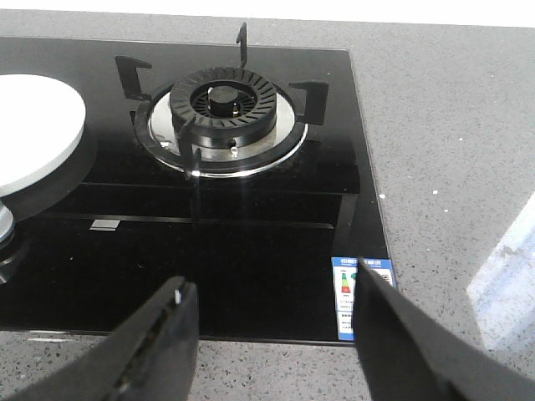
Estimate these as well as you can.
What side-to-side motion aligns the claw with the blue energy label at (344,302)?
Right 2.1in.
What side-to-side motion aligns the claw with the pan at (33,126)?
Left 9.5in.
Teleop check — nudging the hand 2in forward, would it still be short of the blue energy label at (344,302)? (yes/no)
Yes.
How deep is the pan at (33,126) relative to the fingertips, in the gripper's pointing direction?
12.6in.
